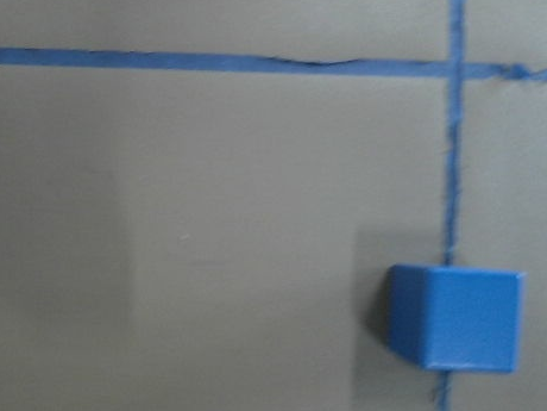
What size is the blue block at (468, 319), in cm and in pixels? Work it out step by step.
Physical span ≈ 6.5 cm
Opposite edges: (390, 315), (520, 322)
Apparent span = √((520 − 390)² + (322 − 315)²) = 130 px
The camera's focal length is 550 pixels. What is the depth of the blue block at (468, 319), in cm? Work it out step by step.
Depth = focal length × physical span ÷ apparent span = 550 × 6.5 ÷ 130 = 27.5 cm
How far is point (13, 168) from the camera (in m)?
0.314
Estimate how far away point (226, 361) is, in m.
0.318
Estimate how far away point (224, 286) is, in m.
0.318
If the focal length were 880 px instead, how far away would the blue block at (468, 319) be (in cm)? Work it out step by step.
Depth = focal length × physical span ÷ apparent span = 880 × 6.5 ÷ 130 = 44.0 cm
